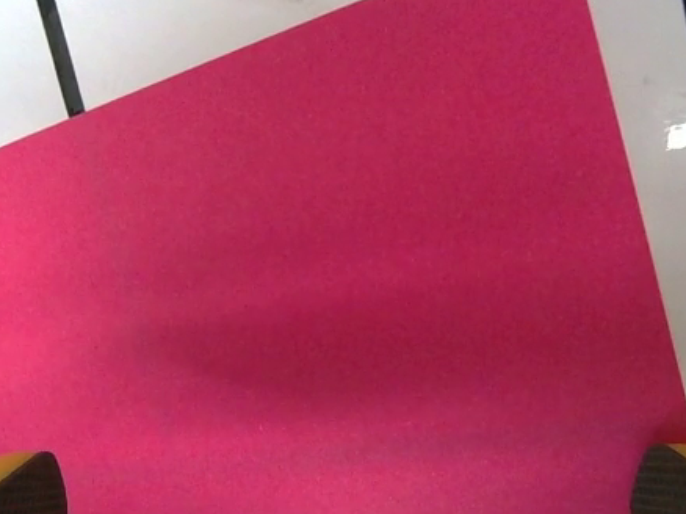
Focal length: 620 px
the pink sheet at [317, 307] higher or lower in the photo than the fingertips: Higher.
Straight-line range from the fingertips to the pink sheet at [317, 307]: 2.8 cm.
